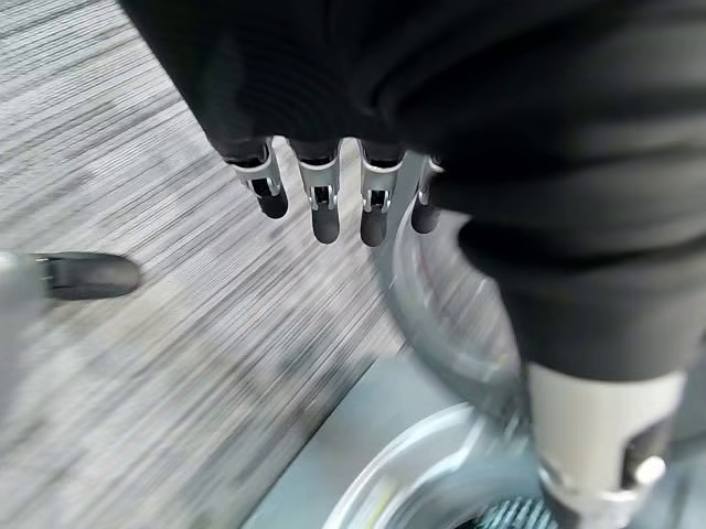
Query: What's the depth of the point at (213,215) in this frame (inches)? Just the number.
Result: 21.3
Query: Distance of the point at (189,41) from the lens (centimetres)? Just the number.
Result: 6.1
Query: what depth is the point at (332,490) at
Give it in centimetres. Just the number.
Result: 47.8
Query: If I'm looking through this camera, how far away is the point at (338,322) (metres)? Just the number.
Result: 0.665
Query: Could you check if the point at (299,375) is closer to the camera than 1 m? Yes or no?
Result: yes
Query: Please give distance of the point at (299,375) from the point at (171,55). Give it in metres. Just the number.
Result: 0.588
